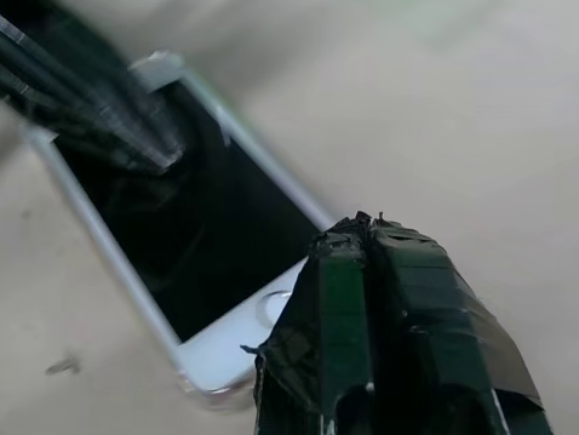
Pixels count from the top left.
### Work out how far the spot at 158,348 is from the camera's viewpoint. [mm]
118mm

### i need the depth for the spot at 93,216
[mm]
134mm

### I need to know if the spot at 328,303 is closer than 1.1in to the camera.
No

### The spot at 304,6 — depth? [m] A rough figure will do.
0.18m

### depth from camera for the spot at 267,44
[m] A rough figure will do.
0.17m

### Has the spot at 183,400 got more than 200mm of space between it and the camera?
No

